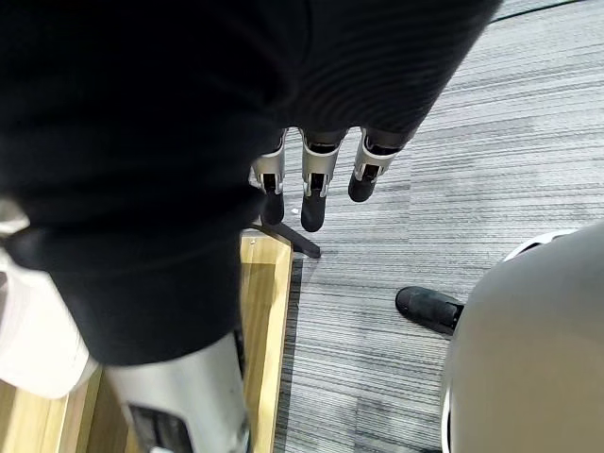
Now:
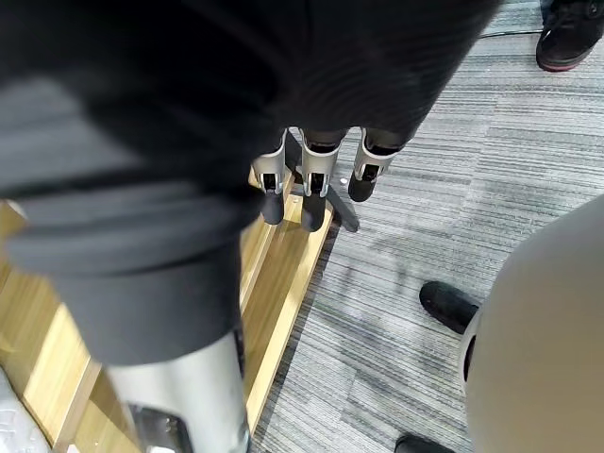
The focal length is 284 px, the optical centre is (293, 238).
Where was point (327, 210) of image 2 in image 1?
[285, 245]
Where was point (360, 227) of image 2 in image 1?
[323, 252]
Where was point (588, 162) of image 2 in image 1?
[508, 145]
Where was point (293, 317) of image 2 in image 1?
[280, 359]
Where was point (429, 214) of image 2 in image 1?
[383, 224]
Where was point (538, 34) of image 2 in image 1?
hidden
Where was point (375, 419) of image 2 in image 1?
[388, 445]
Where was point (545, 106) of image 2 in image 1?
[456, 104]
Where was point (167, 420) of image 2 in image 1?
on the gripper
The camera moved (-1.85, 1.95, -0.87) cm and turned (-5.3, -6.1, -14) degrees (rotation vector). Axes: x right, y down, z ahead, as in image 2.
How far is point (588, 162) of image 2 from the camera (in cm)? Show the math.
Same point in image 1: (508, 145)
Lens distortion: too large to triangulate
Depth: about 47.5 cm
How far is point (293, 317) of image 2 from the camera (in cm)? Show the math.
Same point in image 1: (280, 359)
Lens distortion: small
Corrected for the turn = (280, 359) rotated by (5.3, 6.1, 14) degrees = (285, 326)
Shift in y = 326 - 317 = 9 px, too small to triangulate
Depth: about 56.1 cm
